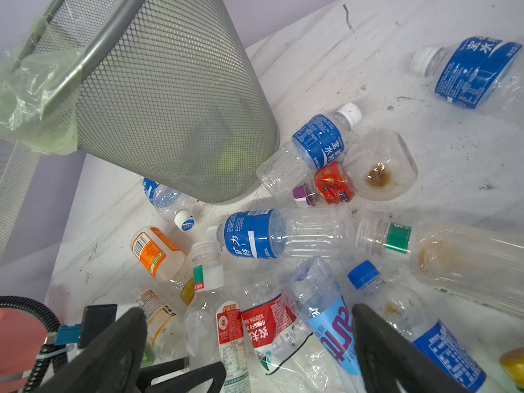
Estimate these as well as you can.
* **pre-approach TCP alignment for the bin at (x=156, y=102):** Left by 3.0 inches; up by 2.5 inches
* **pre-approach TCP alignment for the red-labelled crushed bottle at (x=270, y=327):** Right by 1.2 inches; down by 6.1 inches
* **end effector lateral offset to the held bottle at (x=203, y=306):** Left by 2.0 inches
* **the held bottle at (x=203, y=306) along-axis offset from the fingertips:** 5.1 inches
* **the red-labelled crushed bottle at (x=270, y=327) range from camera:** 9.9 inches
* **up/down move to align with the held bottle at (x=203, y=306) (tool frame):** Down by 6.5 inches
